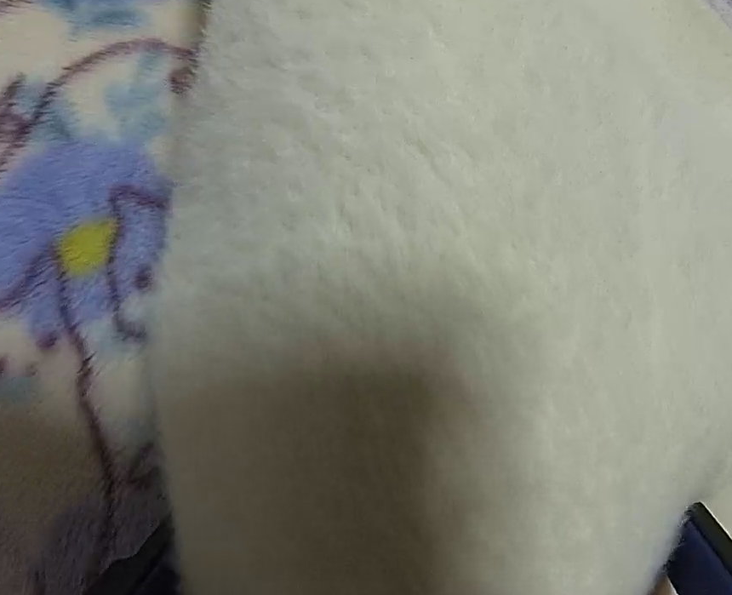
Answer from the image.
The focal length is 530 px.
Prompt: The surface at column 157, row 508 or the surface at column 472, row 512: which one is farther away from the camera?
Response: the surface at column 157, row 508

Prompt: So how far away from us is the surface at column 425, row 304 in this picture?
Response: 72 mm

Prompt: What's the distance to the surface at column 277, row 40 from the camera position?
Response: 80 mm

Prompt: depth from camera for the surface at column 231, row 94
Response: 82 mm

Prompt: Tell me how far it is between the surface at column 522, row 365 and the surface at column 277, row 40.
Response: 66 mm

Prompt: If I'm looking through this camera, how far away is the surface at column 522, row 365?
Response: 73 mm

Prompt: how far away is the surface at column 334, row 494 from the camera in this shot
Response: 72 mm

